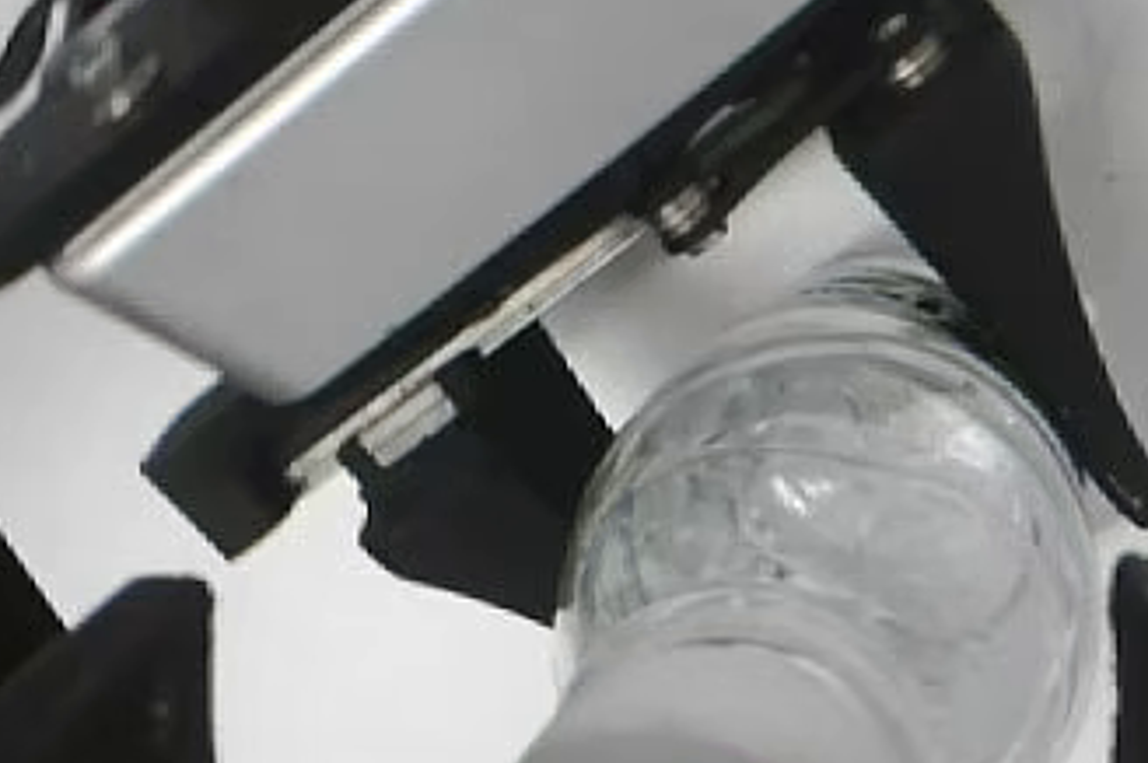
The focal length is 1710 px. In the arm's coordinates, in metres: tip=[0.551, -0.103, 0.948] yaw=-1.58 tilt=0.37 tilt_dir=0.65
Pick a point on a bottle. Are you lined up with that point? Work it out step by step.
Bottle: pixel (831, 617)
Spot straight below the gripper: (678, 677)
Gap right in the picture ≈ 0.008 m
Gap up in the picture ≈ -0.002 m
Picture right, in the arm's axes = (cos(yaw), sin(yaw)) = (cos(-1.58), sin(-1.58)) = (-0.009, -1.000)
Picture up, in the arm's axes = (-sin(yaw), cos(yaw)) = (1.000, -0.009)
Move = gap right × picture right + gap up × picture up = 0.008 × (-0.009, -1.000) + (-0.002) × (1.000, -0.009) = (-0.002, -0.008) m
Target = tip + move = (0.551, -0.103) + (-0.002, -0.008) = (0.549, -0.111) m
Length of the move = √((-0.002)² + (-0.008)²) = 0.008 m
Lined up (within 0.02 m)? 0.008 < 0.02, so yes
